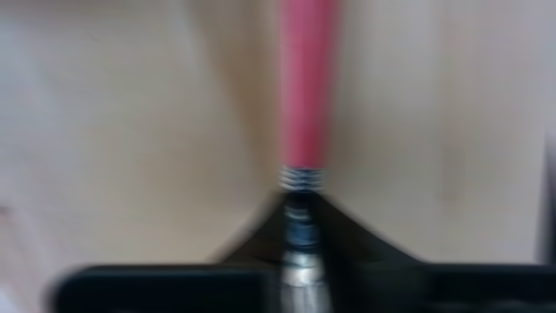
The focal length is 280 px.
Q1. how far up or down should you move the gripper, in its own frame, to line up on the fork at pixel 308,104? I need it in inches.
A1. 1.6 inches up

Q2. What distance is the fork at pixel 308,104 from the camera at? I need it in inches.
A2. approx. 3.6 inches

